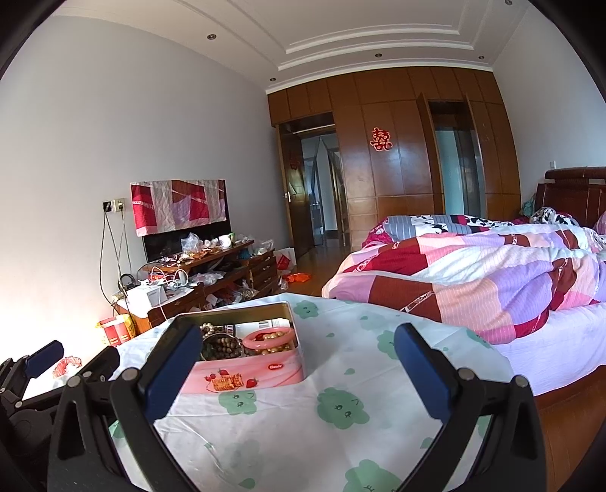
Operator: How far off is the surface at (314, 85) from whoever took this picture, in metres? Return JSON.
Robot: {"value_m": 2.691}
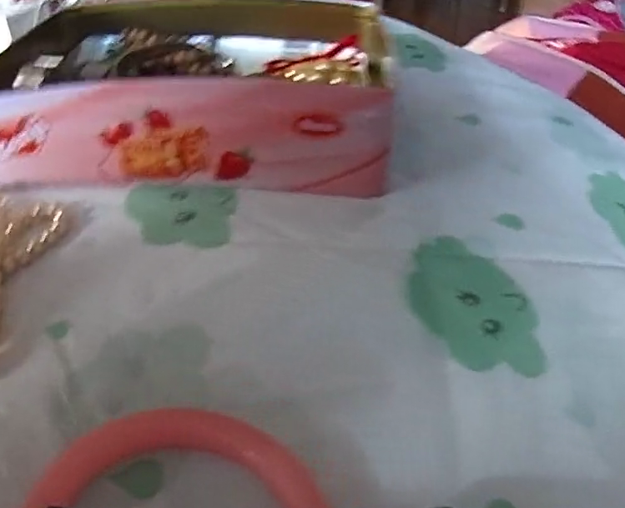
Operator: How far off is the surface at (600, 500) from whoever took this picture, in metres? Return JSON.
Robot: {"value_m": 0.113}
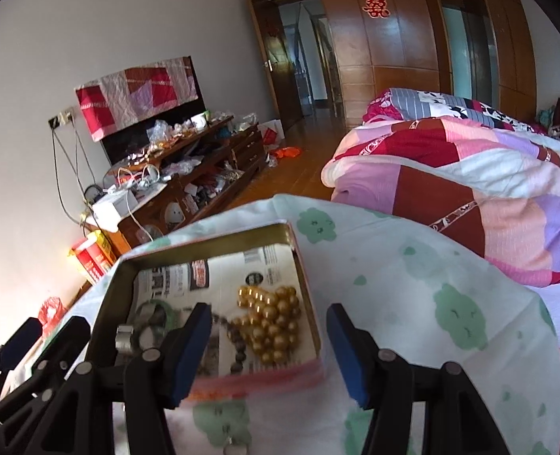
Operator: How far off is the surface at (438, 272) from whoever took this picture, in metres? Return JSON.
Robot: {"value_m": 0.190}
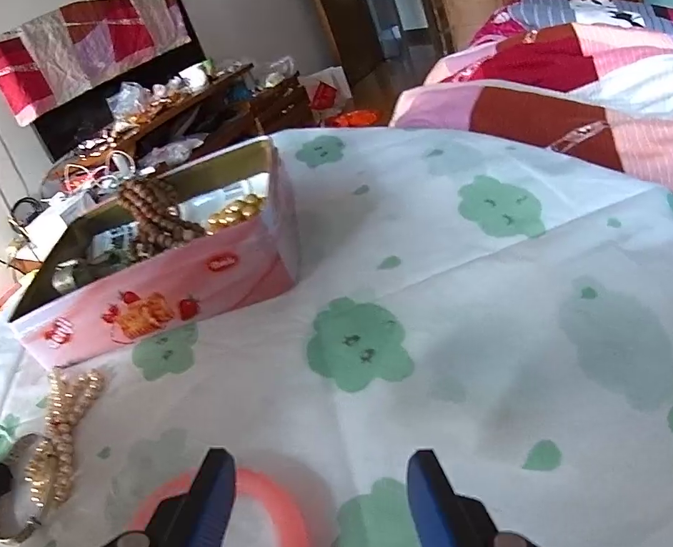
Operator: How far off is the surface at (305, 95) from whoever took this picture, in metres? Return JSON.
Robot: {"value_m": 2.019}
